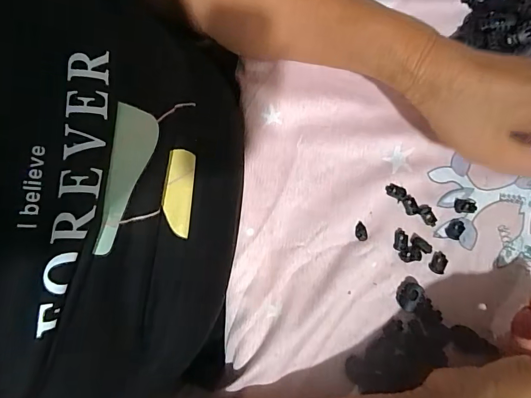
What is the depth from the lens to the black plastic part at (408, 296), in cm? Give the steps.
Edge pixels: (410, 278), (410, 313)
Real size across the view ≈ 2.7 cm
Apparent size = 313 - 278 = 35 px
Focal length ≈ 380 px
Depth = focal length × real size / apparent size = 380 × 2.7 / 35 = 29.3 cm
